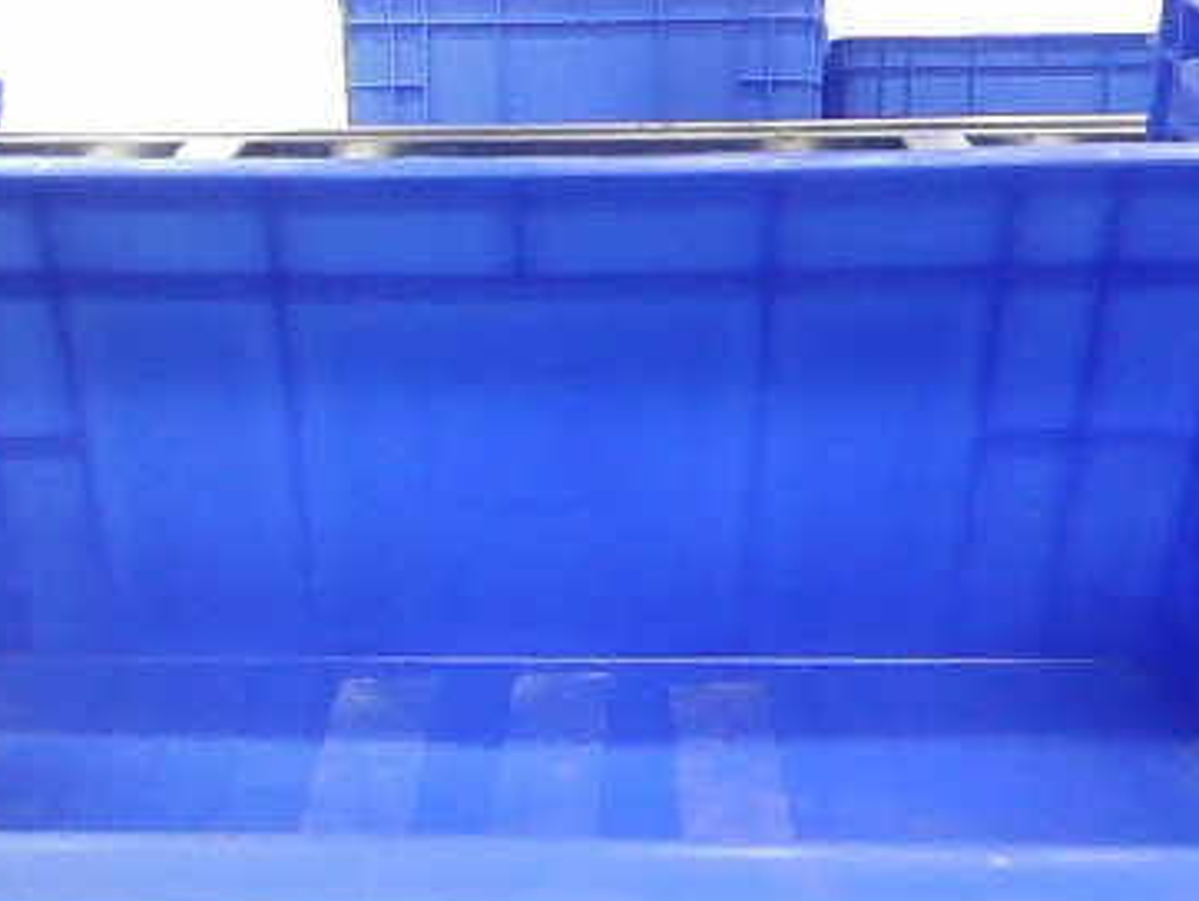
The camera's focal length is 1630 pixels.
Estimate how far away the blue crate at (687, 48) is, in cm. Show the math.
Actual size: about 42.3 cm
Opposite edges: (346, 57), (823, 49)
Size in the image = sqrt((823 - 346)^2 + (57 - 49)^2) = 477 px
Depth = focal length * actual size / size in the image = 1630 * 42.3 / 477 = 144.5 cm
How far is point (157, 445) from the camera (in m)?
0.491
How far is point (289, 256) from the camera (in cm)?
46.0
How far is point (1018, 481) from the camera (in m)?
0.485
